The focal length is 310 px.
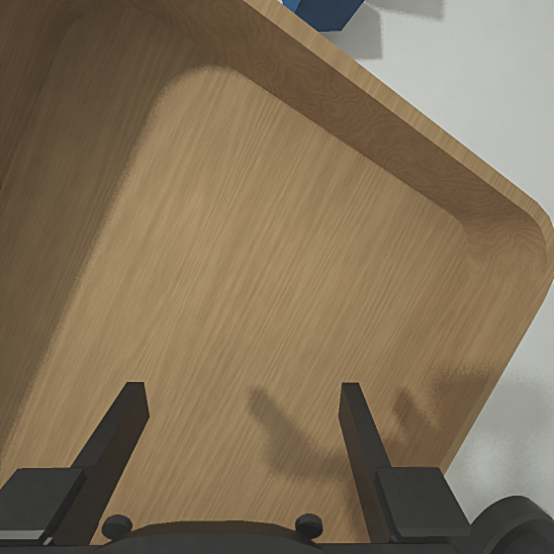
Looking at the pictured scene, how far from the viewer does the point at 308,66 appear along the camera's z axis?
12.5 cm

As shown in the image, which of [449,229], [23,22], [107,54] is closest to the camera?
[23,22]

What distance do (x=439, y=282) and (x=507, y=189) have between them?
78mm

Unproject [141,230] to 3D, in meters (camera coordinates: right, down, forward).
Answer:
(-0.071, -0.025, 0.160)

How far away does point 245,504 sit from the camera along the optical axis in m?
0.209

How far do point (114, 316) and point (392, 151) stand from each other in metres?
0.171

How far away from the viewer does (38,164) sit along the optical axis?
144 mm

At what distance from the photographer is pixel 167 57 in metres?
0.148

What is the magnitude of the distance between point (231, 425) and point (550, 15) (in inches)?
12.98

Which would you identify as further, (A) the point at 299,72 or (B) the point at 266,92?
(B) the point at 266,92

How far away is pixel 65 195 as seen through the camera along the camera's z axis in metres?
0.149

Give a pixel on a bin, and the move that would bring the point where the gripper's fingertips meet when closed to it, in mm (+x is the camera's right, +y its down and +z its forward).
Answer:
(241,258), offset (-8, -56, 60)

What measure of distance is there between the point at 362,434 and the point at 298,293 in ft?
0.343

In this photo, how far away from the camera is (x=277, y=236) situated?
178 millimetres

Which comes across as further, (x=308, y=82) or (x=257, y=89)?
(x=257, y=89)

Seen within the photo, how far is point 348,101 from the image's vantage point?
5.32 inches

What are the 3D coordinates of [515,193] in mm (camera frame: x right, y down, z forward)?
(117, -41, 150)

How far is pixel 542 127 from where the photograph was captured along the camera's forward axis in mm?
209
